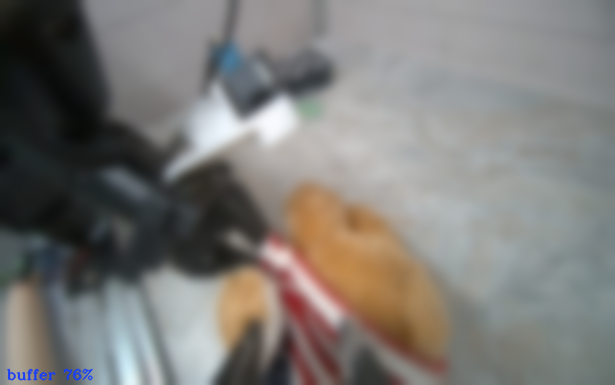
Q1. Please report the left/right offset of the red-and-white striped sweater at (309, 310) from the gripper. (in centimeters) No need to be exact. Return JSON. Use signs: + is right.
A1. {"right_cm": 1}

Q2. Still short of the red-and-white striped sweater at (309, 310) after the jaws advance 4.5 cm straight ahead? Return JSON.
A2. {"answer": false}

